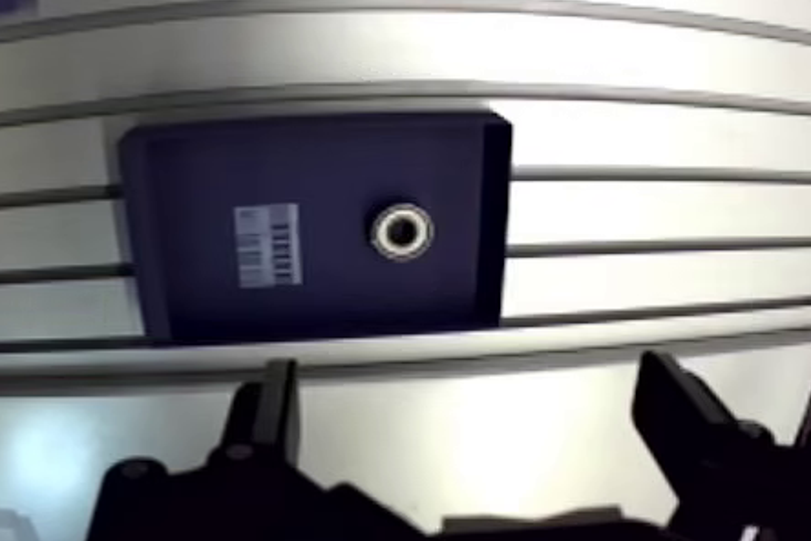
Point to the round metal bearing, then give the depth in m. It may not be in the frame, in which case answer "unknown".
Answer:
column 400, row 231, 0.404 m
Give a pixel on the flat dark tray, and its distance along the optical axis in m. It may not be in the frame, in which case answer "unknown".
Answer:
column 200, row 289, 0.412 m
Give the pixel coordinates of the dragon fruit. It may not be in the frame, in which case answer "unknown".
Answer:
unknown
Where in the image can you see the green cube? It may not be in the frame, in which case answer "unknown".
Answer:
unknown
